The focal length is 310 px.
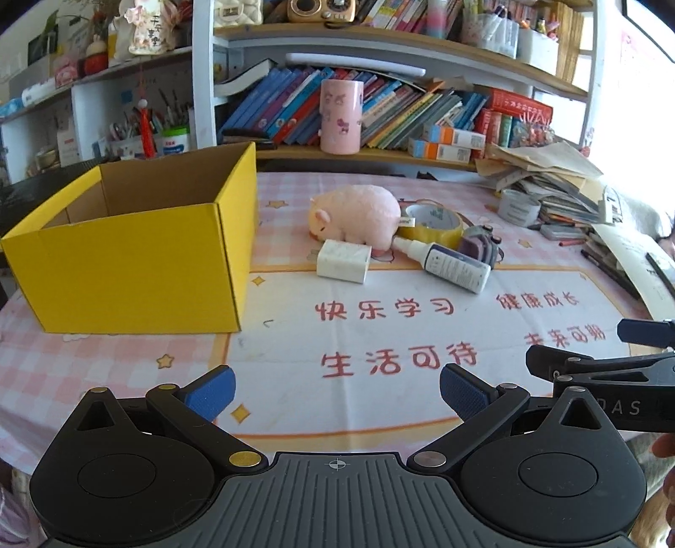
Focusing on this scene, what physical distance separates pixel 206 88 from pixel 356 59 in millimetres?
319

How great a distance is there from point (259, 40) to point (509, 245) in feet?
2.224

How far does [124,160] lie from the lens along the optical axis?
12.76 inches

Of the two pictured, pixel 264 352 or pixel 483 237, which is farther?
pixel 483 237

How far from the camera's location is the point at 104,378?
0.661 feet

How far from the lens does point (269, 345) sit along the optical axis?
250 mm

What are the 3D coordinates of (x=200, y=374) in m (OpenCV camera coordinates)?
(-0.107, 0.065, 0.220)

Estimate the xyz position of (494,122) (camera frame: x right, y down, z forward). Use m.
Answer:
(0.421, -0.456, 0.694)

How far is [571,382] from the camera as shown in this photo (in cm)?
10.2

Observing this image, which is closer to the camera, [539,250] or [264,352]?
[264,352]

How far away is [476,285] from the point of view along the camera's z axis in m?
0.309

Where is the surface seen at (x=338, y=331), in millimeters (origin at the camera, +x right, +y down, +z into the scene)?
(-1, 35, 269)

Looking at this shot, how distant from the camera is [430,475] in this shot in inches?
2.16

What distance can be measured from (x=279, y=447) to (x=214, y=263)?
0.133 metres

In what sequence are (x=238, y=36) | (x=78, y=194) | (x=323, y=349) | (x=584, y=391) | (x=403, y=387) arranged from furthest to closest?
(x=238, y=36), (x=78, y=194), (x=323, y=349), (x=403, y=387), (x=584, y=391)

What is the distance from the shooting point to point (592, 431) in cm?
5.5

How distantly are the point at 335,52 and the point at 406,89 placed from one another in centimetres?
19.8

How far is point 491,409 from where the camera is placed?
0.256ft

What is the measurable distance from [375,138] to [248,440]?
26.12 inches

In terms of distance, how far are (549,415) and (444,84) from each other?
812mm

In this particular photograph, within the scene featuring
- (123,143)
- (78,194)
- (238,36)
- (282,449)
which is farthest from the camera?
(123,143)

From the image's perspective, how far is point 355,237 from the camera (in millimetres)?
357

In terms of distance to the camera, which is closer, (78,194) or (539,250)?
(78,194)
